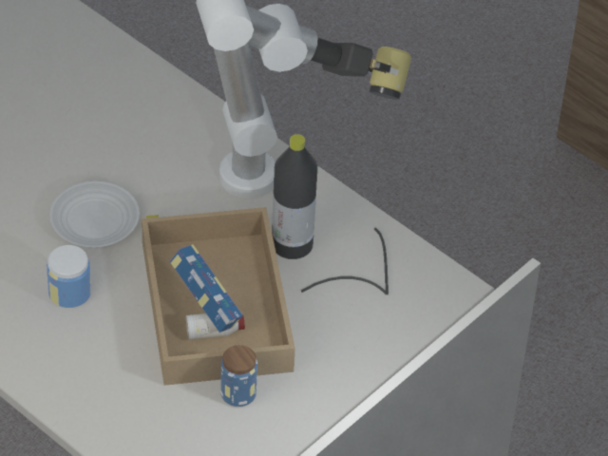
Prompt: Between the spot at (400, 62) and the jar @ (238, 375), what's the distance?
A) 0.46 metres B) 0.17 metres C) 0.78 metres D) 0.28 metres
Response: C

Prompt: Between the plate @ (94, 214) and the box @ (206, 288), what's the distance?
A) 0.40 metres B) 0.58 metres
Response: A

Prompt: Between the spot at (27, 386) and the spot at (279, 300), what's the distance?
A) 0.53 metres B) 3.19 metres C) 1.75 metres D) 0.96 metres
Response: A

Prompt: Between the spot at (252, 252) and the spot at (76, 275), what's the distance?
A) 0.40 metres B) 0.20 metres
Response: A

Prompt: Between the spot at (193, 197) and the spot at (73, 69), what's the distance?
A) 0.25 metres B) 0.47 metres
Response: B

